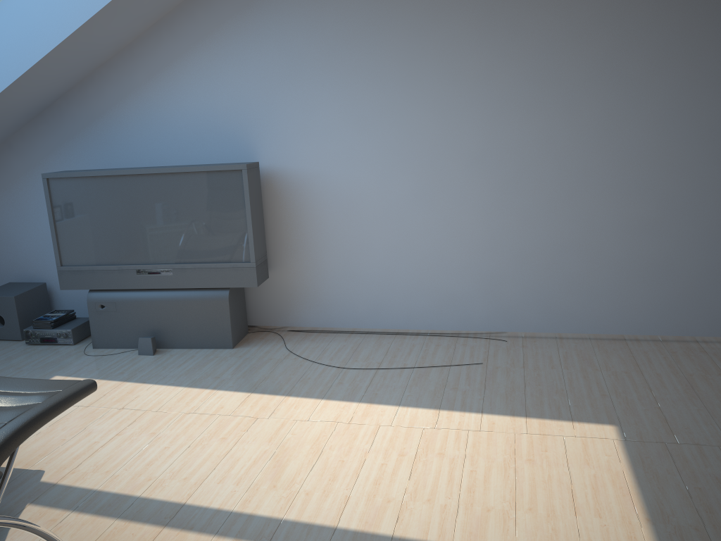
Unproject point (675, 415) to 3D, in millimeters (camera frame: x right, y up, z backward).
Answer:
(1766, -815, -3500)

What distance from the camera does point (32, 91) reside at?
4.96 metres

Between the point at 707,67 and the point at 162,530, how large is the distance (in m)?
4.31

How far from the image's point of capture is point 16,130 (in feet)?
18.0

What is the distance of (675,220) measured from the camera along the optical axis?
4.45 metres

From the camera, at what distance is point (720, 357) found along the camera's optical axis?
14.1 ft

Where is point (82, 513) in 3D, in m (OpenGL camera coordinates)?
(-1.28, -1.12, -2.87)

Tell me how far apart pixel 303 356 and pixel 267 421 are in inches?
42.0

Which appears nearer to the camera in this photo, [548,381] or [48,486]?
[48,486]

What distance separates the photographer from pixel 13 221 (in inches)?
227

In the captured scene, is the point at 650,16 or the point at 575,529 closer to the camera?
the point at 575,529

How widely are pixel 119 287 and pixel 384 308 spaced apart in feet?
7.08

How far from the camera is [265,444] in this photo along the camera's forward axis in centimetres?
342

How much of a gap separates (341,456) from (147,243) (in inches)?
103

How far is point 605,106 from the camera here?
4389 millimetres

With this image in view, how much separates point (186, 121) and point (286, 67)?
0.97 meters

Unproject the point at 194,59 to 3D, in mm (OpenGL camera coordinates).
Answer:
(-1329, 1690, -5003)

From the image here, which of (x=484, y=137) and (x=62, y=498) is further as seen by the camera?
(x=484, y=137)

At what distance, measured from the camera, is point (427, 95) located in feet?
15.3

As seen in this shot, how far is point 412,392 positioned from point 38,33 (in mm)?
3683

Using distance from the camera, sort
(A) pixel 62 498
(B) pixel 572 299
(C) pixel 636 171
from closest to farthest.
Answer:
(A) pixel 62 498
(C) pixel 636 171
(B) pixel 572 299

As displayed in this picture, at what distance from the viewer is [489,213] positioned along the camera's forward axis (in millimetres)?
4743

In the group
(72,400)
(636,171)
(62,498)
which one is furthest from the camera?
(636,171)
